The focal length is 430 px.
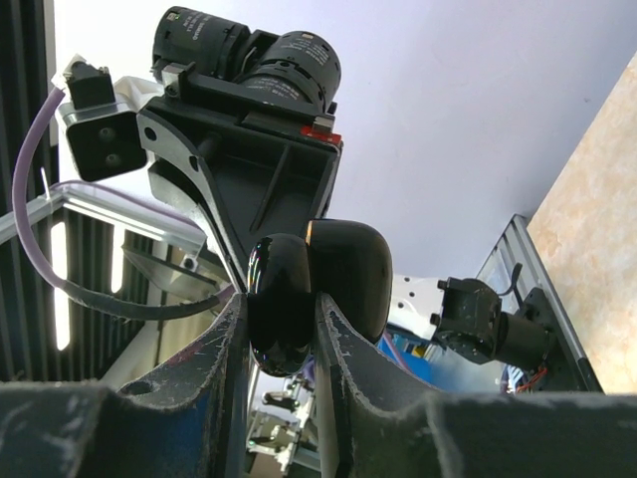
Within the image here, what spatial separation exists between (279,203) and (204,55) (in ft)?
0.443

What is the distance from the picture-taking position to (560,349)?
1.702 feet

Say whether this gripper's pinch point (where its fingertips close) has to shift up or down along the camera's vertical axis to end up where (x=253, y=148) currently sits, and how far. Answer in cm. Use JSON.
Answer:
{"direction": "up", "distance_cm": 6.5}

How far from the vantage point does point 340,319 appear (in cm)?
11.6

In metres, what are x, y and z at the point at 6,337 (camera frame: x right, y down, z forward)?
(-2.030, 0.637, 2.669)

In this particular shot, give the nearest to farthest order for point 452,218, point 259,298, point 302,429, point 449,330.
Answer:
1. point 259,298
2. point 449,330
3. point 452,218
4. point 302,429

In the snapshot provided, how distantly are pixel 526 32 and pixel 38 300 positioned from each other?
3.220 m

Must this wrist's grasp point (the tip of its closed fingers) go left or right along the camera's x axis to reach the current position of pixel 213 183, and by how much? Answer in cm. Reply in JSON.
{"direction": "left", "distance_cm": 3.6}

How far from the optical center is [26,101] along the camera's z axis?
2.211m

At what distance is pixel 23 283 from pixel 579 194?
3.072m

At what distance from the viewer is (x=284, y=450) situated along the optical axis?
3.234m

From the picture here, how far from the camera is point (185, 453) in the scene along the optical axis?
5.3cm

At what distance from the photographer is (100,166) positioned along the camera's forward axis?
24.8cm

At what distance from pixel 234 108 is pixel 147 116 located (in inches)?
1.68

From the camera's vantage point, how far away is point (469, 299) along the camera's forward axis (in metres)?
0.523

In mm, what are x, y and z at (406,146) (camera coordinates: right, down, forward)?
(155, -162, 769)

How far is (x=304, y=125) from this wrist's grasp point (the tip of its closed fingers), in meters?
0.100

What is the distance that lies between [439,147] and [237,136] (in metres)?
0.616

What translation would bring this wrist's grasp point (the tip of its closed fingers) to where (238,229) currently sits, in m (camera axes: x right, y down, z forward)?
(-0.024, -0.026, 0.039)

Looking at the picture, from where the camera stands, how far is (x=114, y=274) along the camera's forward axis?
3.756m

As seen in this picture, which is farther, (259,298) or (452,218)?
(452,218)

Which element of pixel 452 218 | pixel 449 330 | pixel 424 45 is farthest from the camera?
pixel 452 218

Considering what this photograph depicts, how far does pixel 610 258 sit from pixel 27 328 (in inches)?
132.01

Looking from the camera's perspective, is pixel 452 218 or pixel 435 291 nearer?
pixel 435 291

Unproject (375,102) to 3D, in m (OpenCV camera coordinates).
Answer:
(0.097, -0.233, 0.740)

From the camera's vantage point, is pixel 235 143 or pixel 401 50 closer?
pixel 235 143

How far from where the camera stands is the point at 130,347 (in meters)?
4.106
